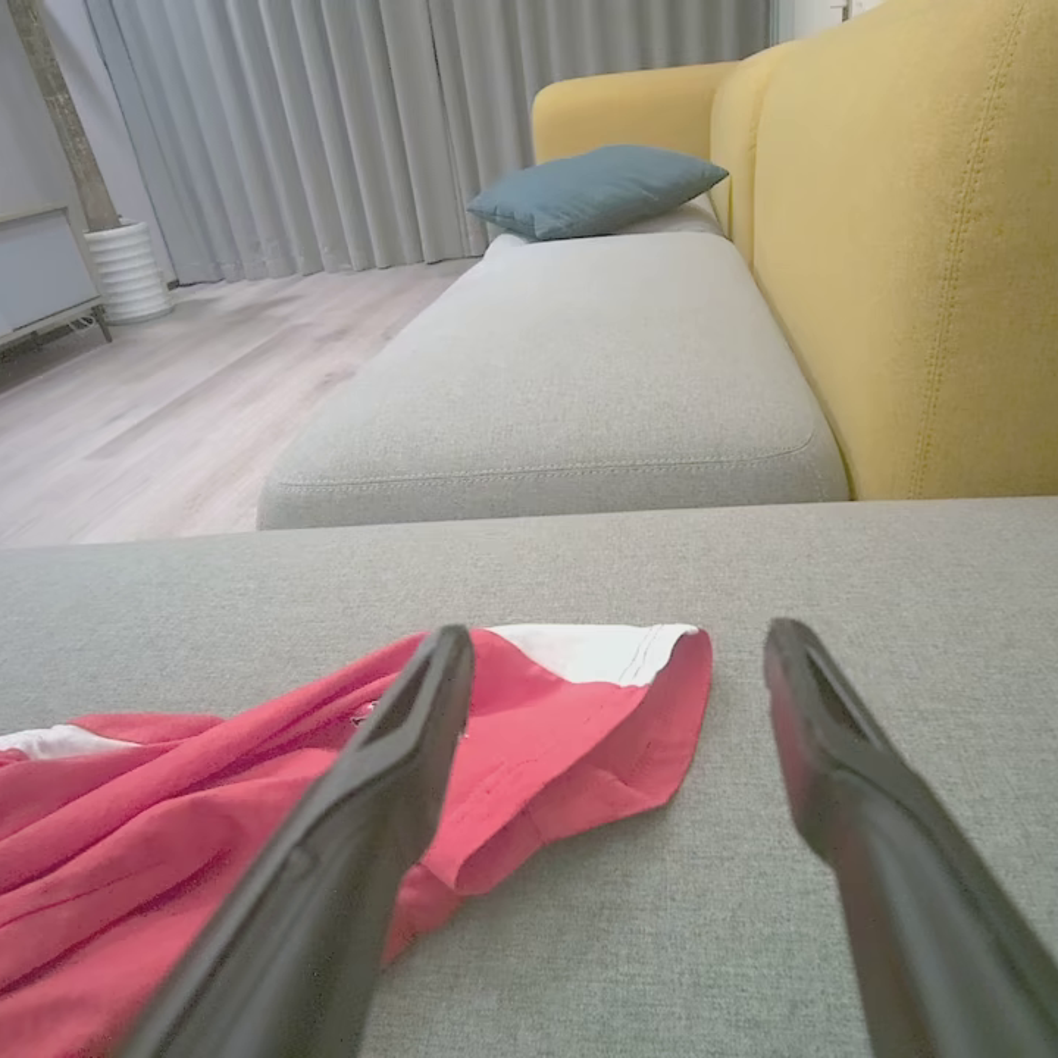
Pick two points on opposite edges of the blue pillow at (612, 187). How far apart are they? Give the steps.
Actual size ~ 52.1 cm
Edge pixels: (489, 221), (708, 162)
Size in pixels = sqrt((708 - 489)**2 + (221 - 162)**2) = 227 px
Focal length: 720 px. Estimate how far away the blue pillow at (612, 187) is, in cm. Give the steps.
Distance from the camera = focal length * actual size / size in pixels = 720 * 52.1 / 227 = 165.3 cm
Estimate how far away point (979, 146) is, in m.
0.451
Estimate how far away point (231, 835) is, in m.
0.233
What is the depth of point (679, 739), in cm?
27.8
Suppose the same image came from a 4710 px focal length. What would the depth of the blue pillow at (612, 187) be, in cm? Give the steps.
Distance from the camera = focal length * actual size / size in pixels = 4710 * 52.1 / 227 = 1081.0 cm
